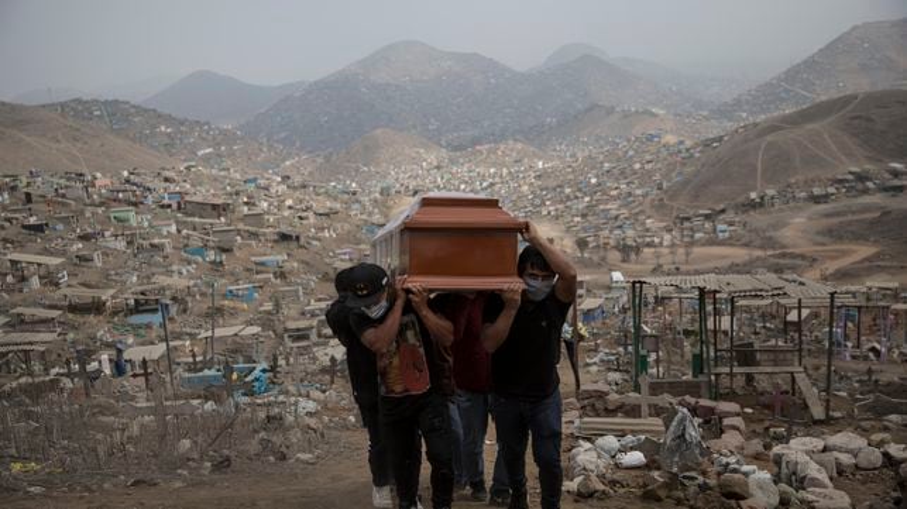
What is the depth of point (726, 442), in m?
6.254
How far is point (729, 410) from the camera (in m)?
7.398
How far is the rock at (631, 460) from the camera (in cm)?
546.1
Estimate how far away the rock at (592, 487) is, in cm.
477.3
